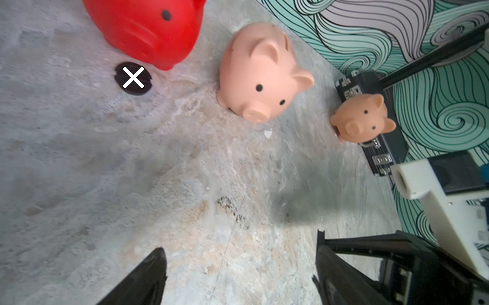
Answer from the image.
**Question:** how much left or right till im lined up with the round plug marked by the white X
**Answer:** It's 119 millimetres left.

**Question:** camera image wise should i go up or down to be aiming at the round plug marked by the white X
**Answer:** The gripper should go up.

